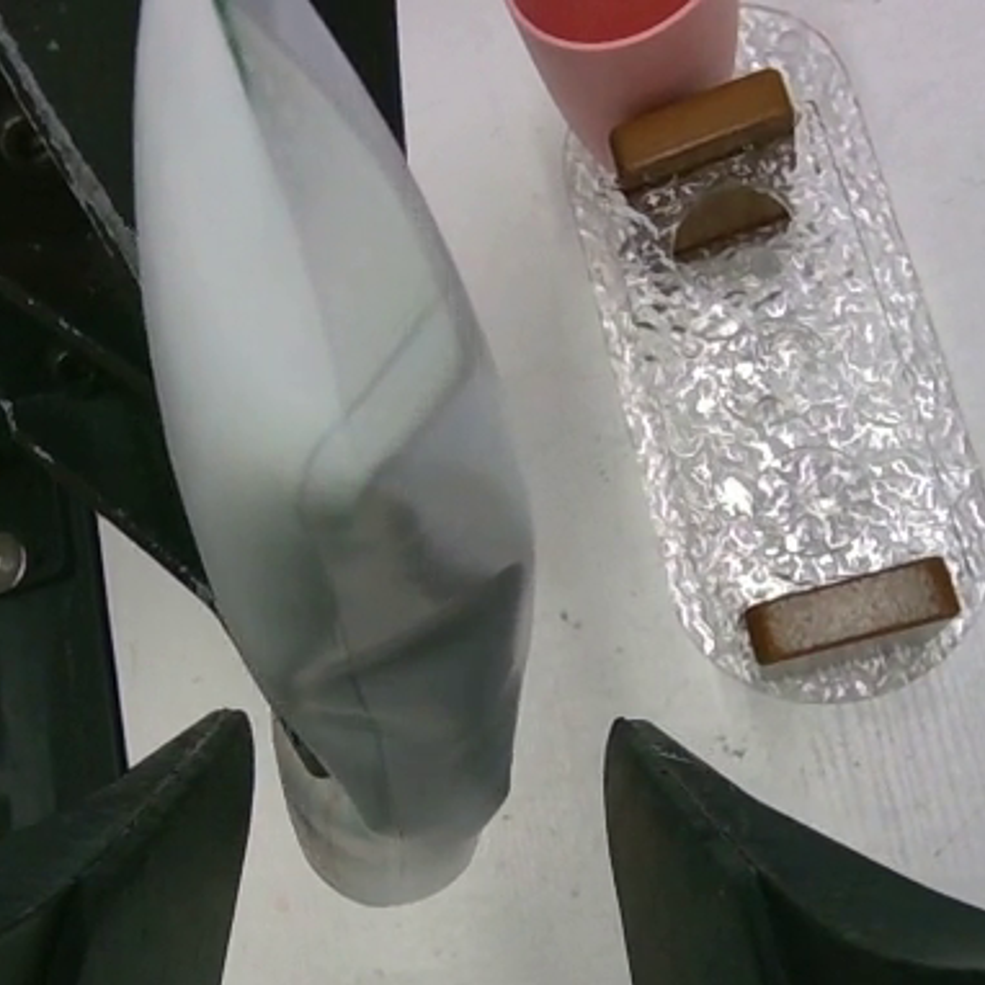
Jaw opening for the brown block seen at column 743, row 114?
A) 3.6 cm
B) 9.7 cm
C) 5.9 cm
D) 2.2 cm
D) 2.2 cm
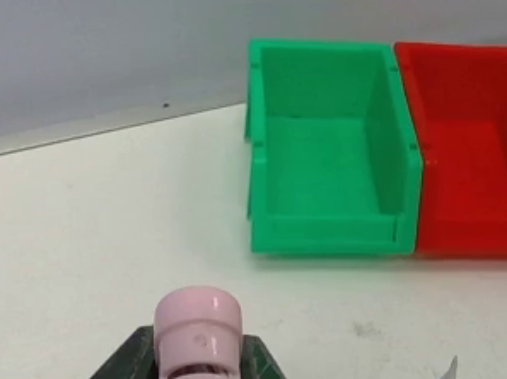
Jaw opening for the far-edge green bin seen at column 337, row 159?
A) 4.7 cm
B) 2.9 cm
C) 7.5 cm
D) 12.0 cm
D) 12.0 cm
